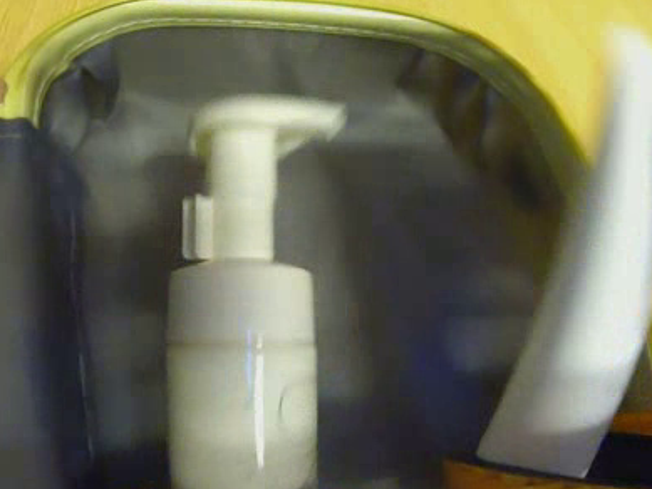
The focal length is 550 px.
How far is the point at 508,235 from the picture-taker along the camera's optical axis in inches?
9.31

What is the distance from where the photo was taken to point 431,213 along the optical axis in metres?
0.238

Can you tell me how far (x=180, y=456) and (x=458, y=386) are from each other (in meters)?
0.122

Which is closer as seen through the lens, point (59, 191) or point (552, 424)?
point (552, 424)

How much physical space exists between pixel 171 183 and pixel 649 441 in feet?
0.693

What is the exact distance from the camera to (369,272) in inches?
8.68

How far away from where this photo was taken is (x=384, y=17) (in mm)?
212

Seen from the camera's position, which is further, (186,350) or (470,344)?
(470,344)

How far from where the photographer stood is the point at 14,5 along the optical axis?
0.277 meters

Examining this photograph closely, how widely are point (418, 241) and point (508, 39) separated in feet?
0.776

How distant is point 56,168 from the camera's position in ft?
0.579

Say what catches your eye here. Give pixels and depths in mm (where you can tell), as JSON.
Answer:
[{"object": "white pump bottle", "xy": [242, 396], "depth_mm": 125}, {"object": "white tube", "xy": [599, 277]}]

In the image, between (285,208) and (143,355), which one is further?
(285,208)

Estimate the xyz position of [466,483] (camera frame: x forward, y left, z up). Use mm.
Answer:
(140, -44, -78)

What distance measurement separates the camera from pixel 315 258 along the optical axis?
8.61 inches

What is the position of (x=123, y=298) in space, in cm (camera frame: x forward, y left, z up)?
(19.3, 7.7, -2.3)

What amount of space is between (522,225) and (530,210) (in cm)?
1.1

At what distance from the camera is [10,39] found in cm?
26.4
